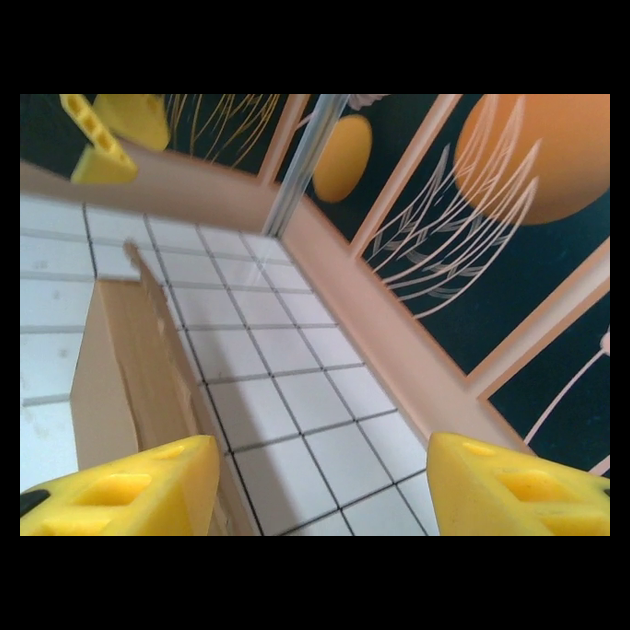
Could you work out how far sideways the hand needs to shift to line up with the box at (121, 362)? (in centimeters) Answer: left 13.2 cm
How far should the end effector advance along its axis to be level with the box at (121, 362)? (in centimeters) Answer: 13.5 cm
